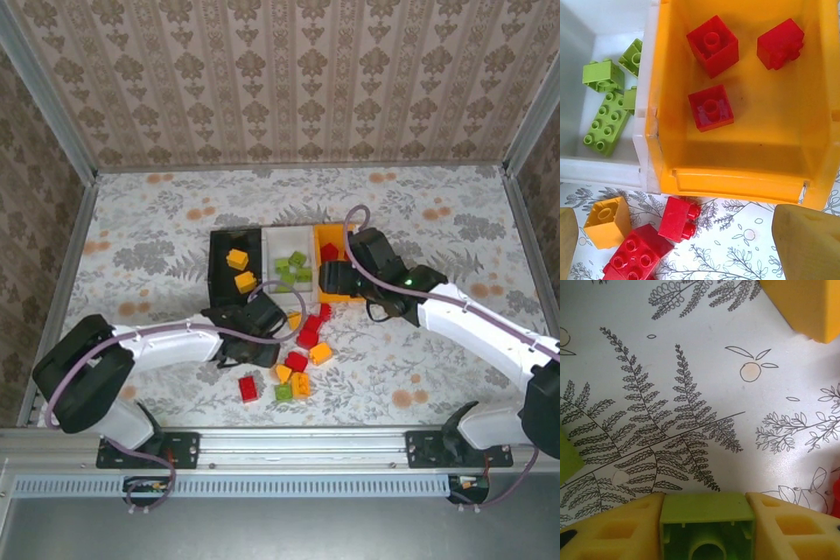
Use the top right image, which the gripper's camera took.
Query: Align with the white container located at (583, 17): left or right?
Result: left
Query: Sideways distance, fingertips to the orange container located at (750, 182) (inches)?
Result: right 2.2 in
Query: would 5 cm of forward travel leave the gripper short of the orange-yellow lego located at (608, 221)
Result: yep
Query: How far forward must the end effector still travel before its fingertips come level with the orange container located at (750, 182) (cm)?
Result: 8.1 cm
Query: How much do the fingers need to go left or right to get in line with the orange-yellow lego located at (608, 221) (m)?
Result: left 0.057 m
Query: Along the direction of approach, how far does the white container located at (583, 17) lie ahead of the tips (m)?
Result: 0.223 m
